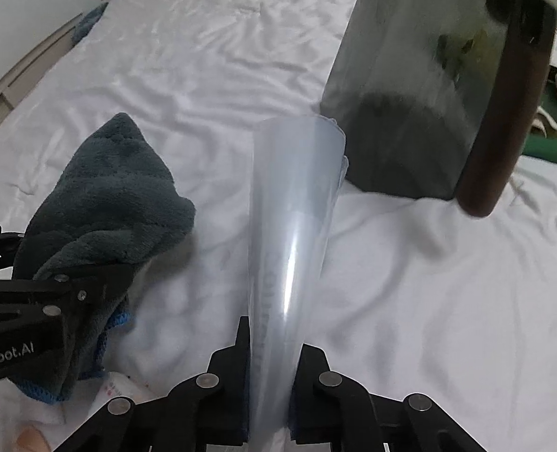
Looking at this photo, what's the depth of the surface at (151, 109) (inches)? Return JSON. Answer: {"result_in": 8.7}
Which of these is closer to the viewer: the surface at (97, 154) or the surface at (359, 441)? Return JSON. Answer: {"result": "surface at (359, 441)"}
what is distance of the surface at (120, 55) to the camera
Report lengths in inches. Return JSON. Answer: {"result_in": 13.2}
